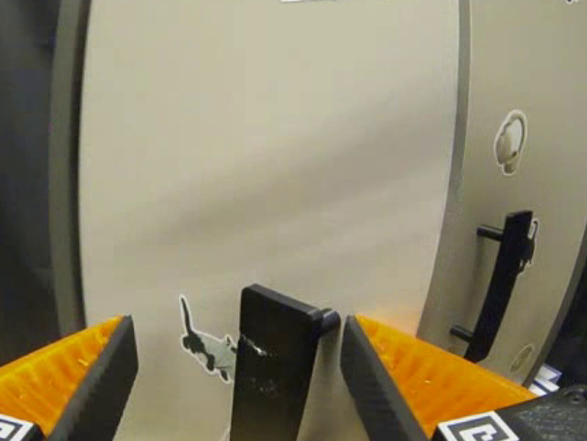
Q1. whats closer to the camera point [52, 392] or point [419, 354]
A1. Point [52, 392], by the look of it.

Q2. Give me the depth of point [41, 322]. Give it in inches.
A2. Roughly 25.1 inches.

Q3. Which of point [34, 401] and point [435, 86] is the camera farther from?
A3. I'd go with point [435, 86].

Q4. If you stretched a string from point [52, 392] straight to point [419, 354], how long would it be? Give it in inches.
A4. It comes to 3.9 inches.

